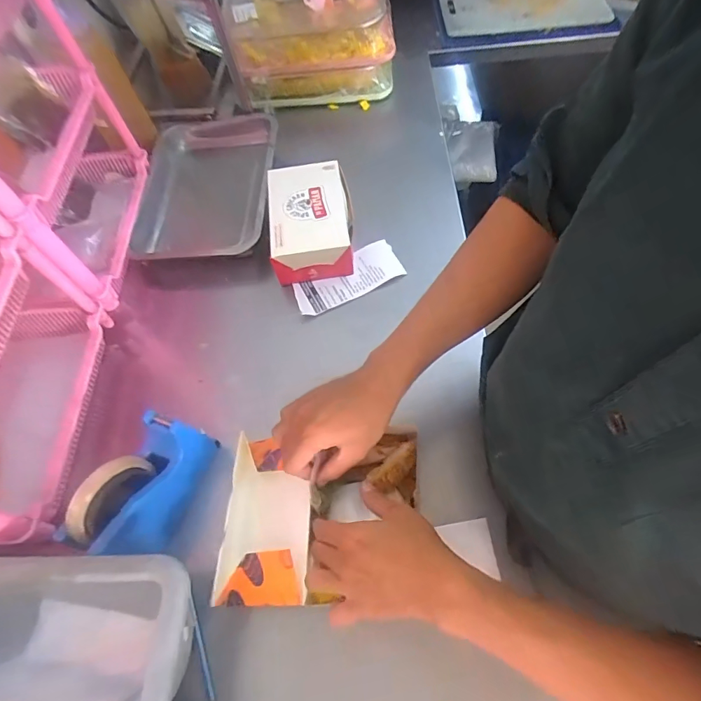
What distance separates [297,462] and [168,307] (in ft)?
1.45

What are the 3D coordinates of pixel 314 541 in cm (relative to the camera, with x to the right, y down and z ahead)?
(-3.3, 18.5, 43.3)

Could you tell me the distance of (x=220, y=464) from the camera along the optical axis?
0.56 m

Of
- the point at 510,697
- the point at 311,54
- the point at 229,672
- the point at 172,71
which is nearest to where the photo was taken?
the point at 510,697

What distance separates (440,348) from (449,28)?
0.87 metres

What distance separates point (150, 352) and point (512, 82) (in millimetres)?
1157

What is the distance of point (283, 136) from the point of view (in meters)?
0.90

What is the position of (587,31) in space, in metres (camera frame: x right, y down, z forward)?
(0.489, -0.652, 0.900)

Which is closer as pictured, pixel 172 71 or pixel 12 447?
pixel 12 447

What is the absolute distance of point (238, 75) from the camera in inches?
32.34

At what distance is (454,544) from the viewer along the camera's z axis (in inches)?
17.59

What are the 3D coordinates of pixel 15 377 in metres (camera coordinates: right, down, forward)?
(-0.450, 0.039, 0.661)

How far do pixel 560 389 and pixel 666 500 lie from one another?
3.45 inches

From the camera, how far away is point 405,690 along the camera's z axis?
0.43m

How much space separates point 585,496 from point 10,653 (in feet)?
1.84

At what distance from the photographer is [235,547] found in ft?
1.48

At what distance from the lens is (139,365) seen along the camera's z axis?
0.72 metres

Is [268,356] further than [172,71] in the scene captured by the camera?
No

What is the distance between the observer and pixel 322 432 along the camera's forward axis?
1.318ft

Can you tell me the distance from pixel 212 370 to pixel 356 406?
11.04 inches

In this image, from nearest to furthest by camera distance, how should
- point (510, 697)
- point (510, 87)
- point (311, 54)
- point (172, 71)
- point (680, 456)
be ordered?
point (680, 456)
point (510, 697)
point (311, 54)
point (172, 71)
point (510, 87)

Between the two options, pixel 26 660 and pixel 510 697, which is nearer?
pixel 510 697

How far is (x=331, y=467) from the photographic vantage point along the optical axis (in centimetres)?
43.1
